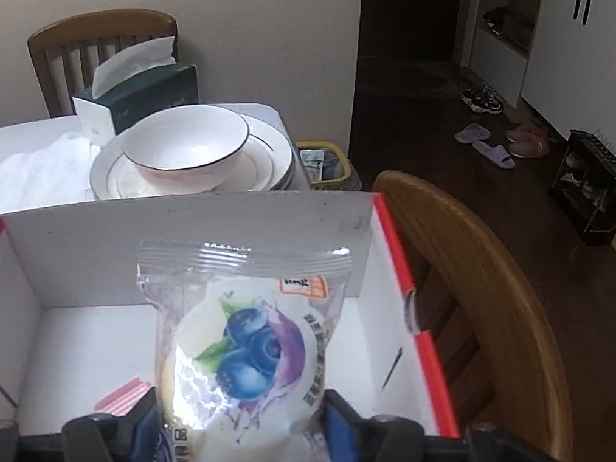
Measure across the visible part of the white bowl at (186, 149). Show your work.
True size: about 10.9 cm
Edge pixels: (123, 153), (243, 146)
Size in pixels = sqrt((243 - 123)^2 + (153 - 146)^2) = 120 px
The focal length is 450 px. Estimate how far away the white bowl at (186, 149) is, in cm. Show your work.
Distance from the camera = focal length * true size / size in pixels = 450 * 10.9 / 120 = 40.9 cm
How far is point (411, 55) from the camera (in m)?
2.58
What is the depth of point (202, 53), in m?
1.17
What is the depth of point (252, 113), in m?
0.59
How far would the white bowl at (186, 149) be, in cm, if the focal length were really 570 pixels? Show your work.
Distance from the camera = focal length * true size / size in pixels = 570 * 10.9 / 120 = 51.8 cm
